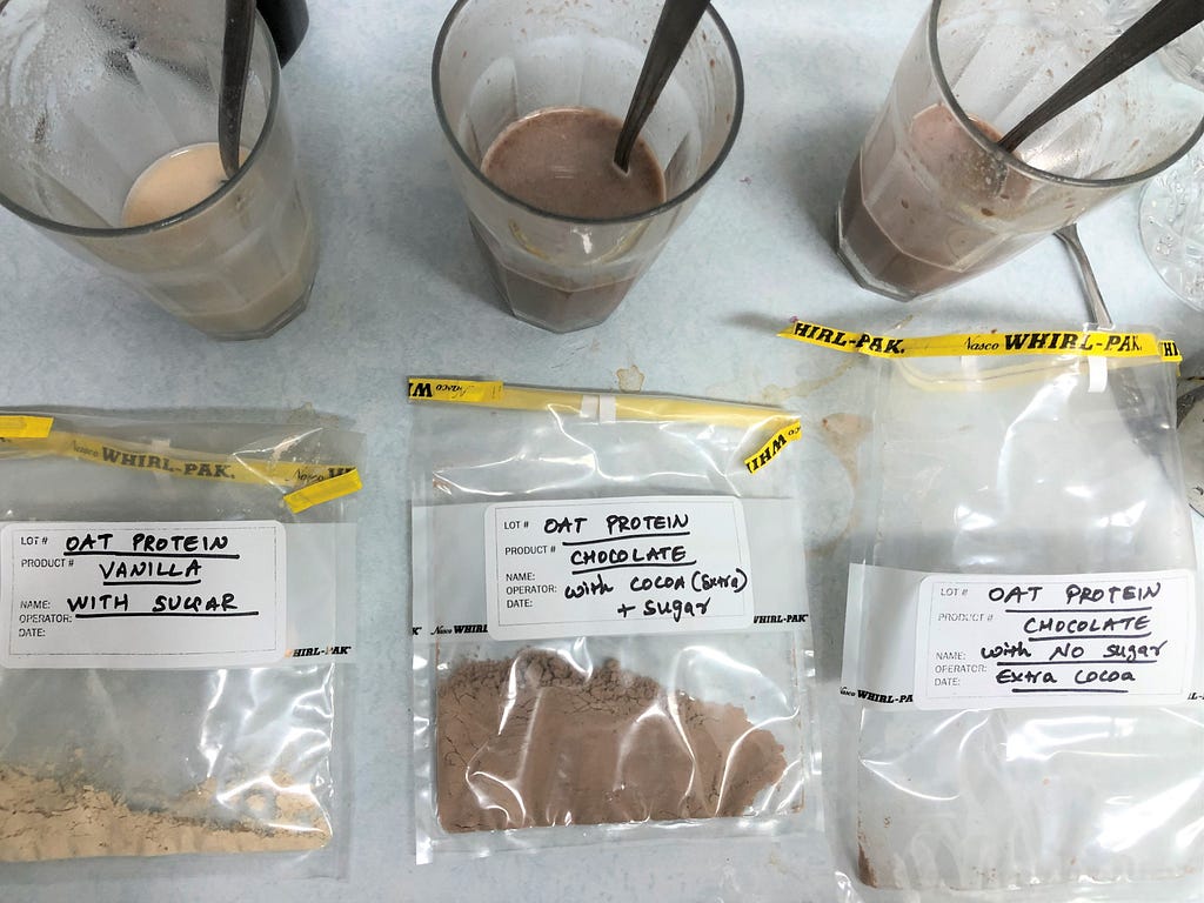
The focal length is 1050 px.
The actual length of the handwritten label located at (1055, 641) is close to 8.0 cm.
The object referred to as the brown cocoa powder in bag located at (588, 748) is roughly 9.8 cm long.
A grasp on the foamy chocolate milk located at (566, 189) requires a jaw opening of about 5.5 cm.
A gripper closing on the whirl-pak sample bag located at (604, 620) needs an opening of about 11.3 cm.
